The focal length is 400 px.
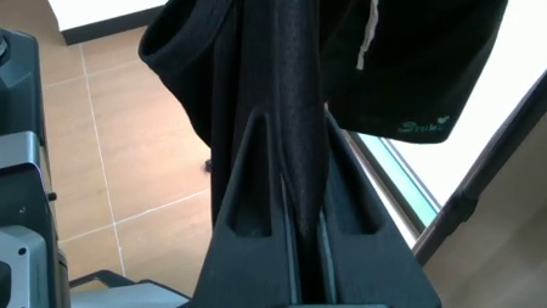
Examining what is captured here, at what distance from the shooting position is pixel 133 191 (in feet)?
4.43

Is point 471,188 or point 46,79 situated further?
point 46,79

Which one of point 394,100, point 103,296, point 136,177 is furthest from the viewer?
point 136,177

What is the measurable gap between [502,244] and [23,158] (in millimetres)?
838

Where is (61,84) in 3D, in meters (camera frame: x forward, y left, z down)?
(1.654, 0.929, -0.302)

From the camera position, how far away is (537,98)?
35.9cm

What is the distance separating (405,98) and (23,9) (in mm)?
2156

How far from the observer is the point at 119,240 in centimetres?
124.5

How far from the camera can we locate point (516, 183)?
711 millimetres

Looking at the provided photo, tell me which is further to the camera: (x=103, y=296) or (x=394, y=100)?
(x=103, y=296)

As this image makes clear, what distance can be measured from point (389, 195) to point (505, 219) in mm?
647

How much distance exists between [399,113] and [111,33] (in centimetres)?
164.1

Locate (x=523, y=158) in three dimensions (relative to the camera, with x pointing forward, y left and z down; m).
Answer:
(0.676, -0.427, 0.008)

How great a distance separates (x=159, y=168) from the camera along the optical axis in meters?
1.41

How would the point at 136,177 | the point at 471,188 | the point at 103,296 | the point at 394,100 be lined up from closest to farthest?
the point at 471,188
the point at 394,100
the point at 103,296
the point at 136,177

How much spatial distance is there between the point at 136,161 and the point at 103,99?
0.39 meters

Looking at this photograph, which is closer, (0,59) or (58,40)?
(0,59)

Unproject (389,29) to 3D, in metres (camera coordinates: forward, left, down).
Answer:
(0.613, -0.184, -0.197)

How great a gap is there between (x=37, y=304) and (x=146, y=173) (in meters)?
1.07

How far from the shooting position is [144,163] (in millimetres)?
1422

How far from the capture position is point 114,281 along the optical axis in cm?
97.5

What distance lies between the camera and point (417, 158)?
1.38 meters

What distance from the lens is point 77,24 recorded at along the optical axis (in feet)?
5.86
